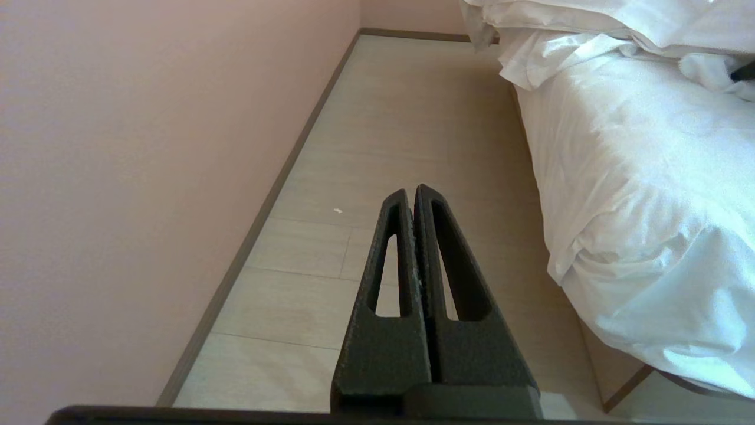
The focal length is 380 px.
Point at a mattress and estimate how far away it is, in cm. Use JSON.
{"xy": [640, 139], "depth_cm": 49.0}
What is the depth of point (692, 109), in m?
0.513
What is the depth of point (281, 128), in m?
1.159
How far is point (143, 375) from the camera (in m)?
0.667
